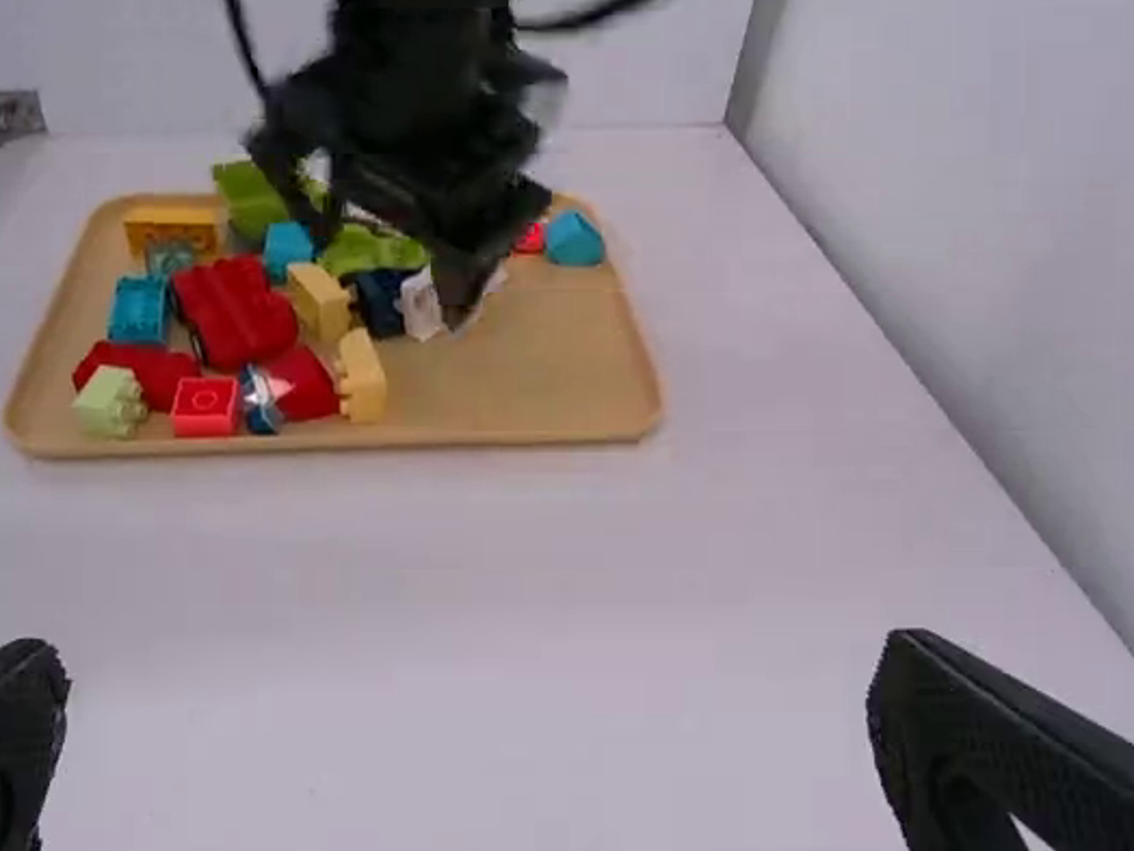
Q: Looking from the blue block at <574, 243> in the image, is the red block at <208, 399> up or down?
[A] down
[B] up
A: [A]
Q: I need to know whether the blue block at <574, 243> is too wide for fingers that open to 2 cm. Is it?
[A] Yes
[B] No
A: [A]
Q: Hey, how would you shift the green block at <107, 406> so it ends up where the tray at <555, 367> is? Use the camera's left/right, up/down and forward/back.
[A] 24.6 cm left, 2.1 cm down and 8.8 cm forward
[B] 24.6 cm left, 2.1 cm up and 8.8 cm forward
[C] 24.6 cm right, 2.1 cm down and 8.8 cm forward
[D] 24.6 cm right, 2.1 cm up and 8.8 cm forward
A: [D]
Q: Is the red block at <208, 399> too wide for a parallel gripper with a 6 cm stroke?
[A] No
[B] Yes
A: [A]
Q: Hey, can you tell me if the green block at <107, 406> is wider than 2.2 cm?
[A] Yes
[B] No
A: [A]
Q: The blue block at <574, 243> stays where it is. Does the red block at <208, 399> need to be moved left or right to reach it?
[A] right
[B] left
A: [A]
